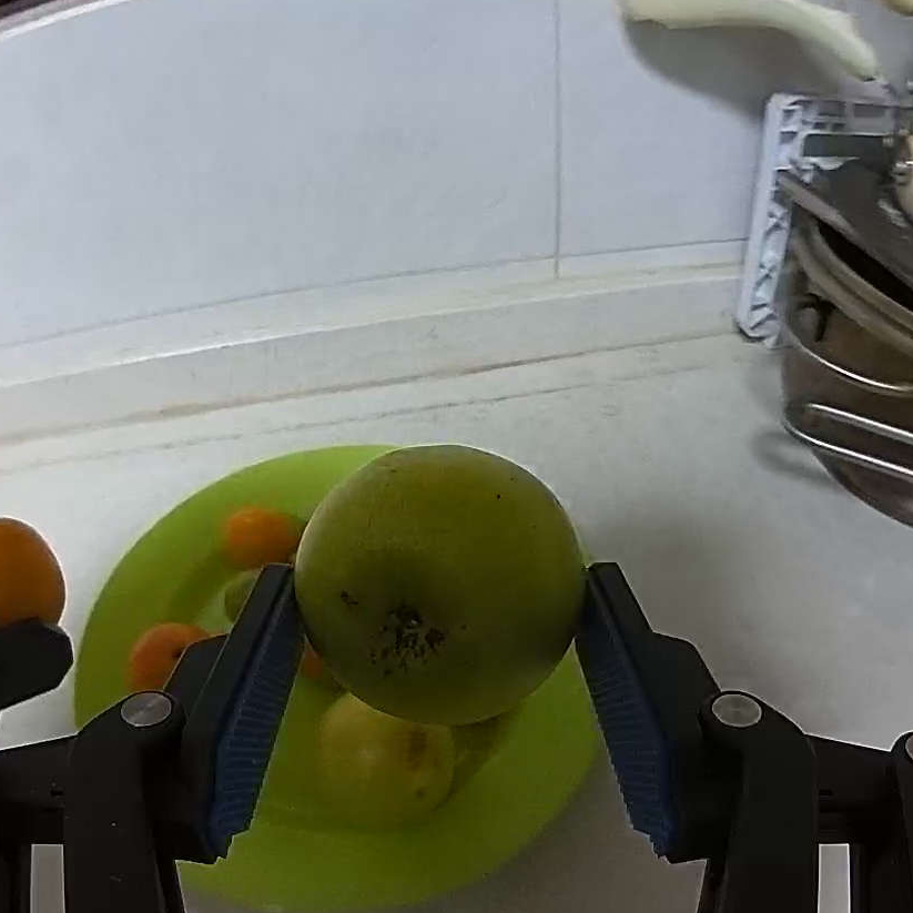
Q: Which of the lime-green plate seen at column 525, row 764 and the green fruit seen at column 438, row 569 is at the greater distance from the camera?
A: The lime-green plate is more distant.
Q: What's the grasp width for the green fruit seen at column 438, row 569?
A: Just about 0.047m.
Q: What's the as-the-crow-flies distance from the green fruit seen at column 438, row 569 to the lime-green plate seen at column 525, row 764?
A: 0.155m
